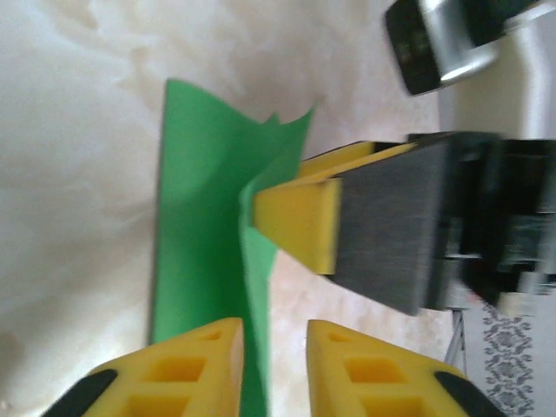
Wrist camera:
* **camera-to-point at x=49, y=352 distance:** 0.09 m
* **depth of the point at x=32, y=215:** 0.09 m
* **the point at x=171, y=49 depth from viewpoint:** 0.13 m
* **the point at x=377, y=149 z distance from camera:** 0.17 m
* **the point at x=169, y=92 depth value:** 0.13 m
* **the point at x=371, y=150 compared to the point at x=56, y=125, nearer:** The point at x=56, y=125
